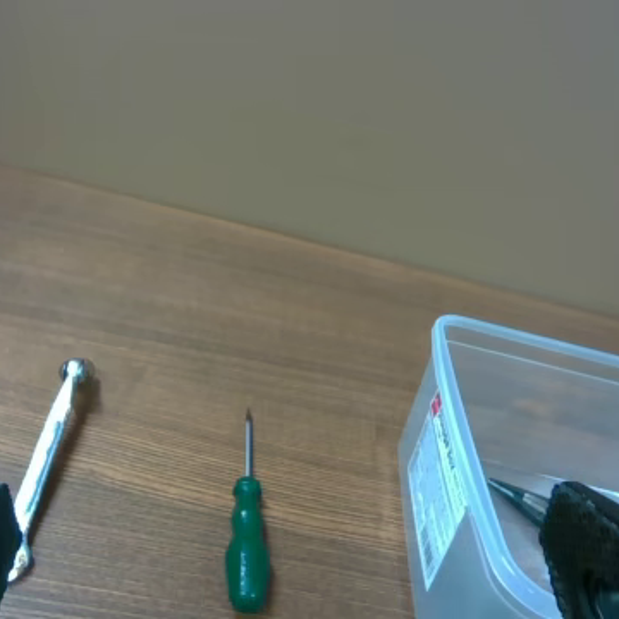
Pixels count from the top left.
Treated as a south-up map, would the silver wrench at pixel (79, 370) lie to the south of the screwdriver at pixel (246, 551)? Yes.
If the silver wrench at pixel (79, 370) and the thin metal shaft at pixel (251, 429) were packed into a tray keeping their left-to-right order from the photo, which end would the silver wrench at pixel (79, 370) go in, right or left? Left.
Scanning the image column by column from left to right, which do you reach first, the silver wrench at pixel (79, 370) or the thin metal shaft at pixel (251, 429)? The silver wrench.
